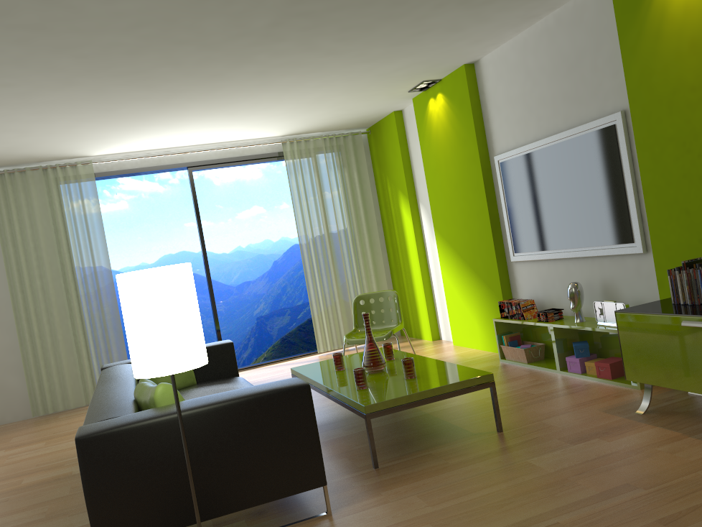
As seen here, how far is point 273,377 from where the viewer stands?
6.69m

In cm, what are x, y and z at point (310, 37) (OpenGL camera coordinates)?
(-27, 152, -428)

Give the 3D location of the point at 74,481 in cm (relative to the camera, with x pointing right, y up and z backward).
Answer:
(-181, -142, -414)

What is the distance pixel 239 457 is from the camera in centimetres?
277

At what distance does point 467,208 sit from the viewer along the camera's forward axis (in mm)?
6026

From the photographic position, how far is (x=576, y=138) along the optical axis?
4.59m

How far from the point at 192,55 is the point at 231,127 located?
7.74 ft

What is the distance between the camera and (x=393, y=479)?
10.6 ft

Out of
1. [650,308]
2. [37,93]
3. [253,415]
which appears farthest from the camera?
[37,93]

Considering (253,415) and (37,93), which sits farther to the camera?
(37,93)

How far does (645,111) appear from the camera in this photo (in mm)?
3878

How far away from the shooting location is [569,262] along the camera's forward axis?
4930 millimetres

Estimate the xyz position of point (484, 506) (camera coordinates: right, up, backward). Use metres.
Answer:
(0.58, -1.05, -2.75)

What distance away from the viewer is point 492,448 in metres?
3.43

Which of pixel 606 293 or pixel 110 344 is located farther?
pixel 110 344

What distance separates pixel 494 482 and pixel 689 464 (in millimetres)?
854

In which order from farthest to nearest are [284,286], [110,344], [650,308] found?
[284,286], [110,344], [650,308]

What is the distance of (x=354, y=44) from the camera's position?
4.59 meters

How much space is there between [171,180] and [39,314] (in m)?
7.00

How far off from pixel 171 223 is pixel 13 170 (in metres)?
6.63

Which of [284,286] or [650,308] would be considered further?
[284,286]

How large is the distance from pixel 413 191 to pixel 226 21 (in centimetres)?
380

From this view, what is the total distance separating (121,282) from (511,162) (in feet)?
12.6
